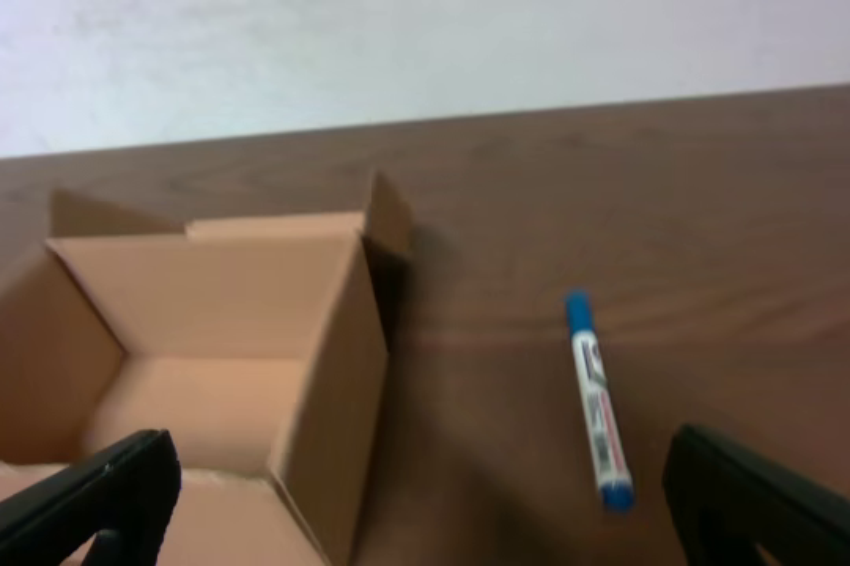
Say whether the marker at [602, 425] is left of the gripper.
No
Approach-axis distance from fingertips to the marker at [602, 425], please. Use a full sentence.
Along the tool axis, the marker at [602, 425] sits beyond the tool tip by 0.130 m.
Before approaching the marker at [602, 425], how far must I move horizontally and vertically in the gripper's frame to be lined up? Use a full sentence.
In gripper coordinates, pointing the fingers straight at the marker at [602, 425] calls for a shift of 0.091 m right and 0.100 m down.
